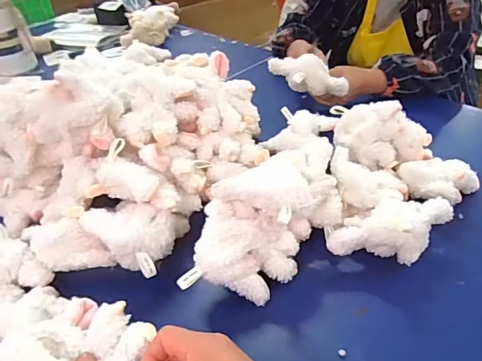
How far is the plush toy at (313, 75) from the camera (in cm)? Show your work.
Endpoints: (267, 62), (348, 91)
Real span ≈ 15.2 cm
Span in the image = √((348 − 267)² + (91 − 62)²) = 86 px
Focal length ≈ 430 px
Distance = focal length × real span / span in the image = 430 × 15.2 / 86 = 76.0 cm
